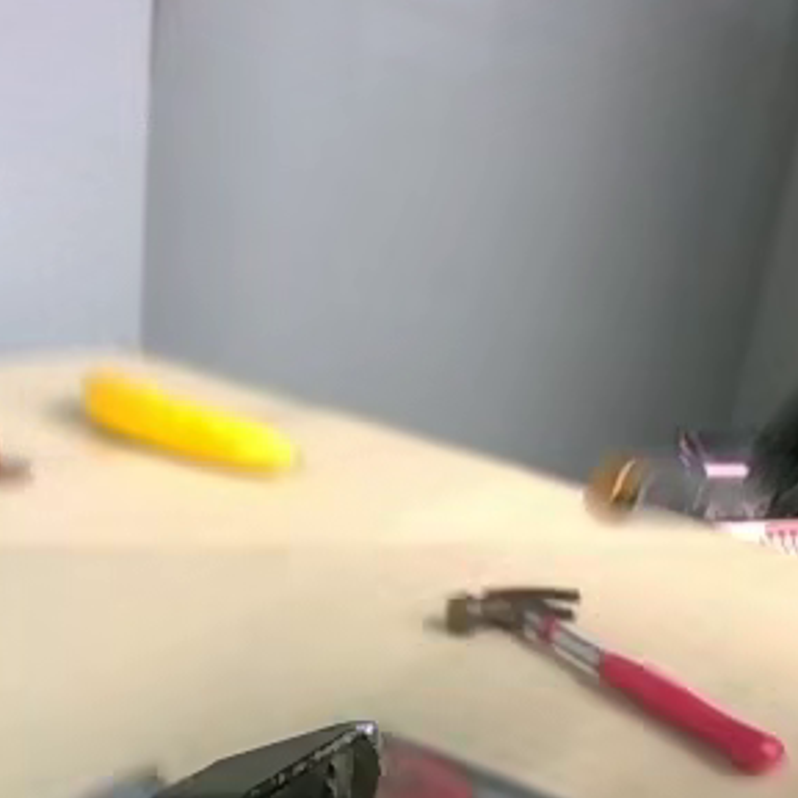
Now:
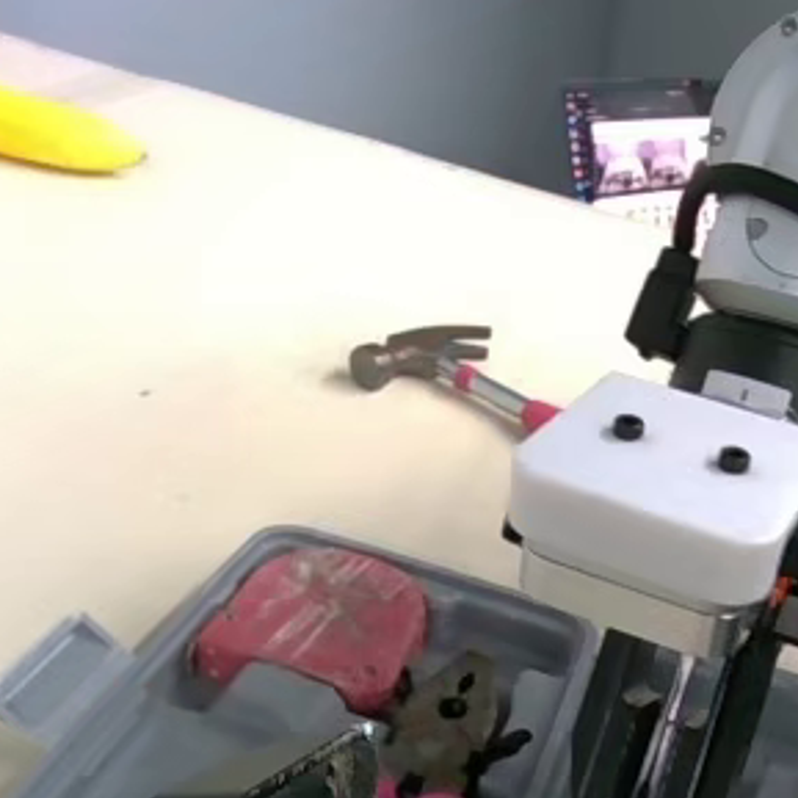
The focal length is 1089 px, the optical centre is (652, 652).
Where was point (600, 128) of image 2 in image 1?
[712, 469]
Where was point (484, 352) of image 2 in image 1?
[570, 614]
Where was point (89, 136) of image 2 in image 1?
[262, 436]
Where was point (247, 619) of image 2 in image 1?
hidden
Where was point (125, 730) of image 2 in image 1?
out of view
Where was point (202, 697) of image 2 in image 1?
out of view
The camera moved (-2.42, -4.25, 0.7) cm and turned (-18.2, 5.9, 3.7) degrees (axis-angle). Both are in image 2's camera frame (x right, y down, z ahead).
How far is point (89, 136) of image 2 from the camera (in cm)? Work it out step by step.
In image 1: (262, 436)
Lens distortion: too large to triangulate
Depth by eye ~ 55.8 cm
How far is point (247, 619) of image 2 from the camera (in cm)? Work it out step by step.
In image 1: hidden, so can't triangulate
Depth by eye ~ 31.3 cm
